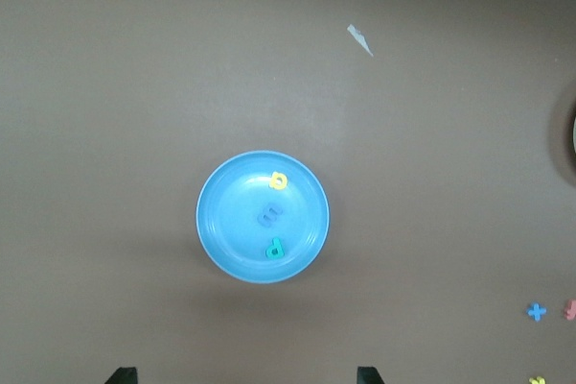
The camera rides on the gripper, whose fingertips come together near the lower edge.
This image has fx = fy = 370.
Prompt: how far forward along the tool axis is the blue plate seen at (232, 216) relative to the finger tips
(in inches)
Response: About 16.2 inches

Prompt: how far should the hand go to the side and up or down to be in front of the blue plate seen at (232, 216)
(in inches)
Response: Left: 2.0 inches / up: 2.1 inches

